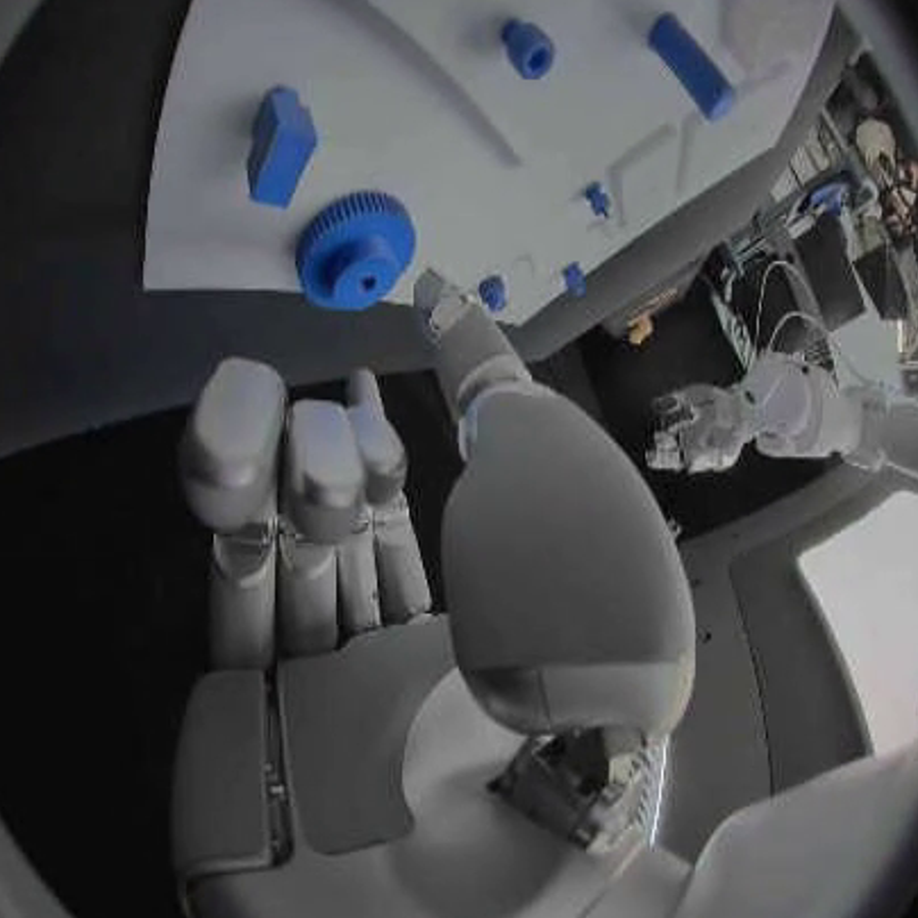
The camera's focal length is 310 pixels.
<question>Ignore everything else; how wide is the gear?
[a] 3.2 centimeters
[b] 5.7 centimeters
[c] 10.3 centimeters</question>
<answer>b</answer>
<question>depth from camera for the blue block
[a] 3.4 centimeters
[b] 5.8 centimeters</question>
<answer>b</answer>
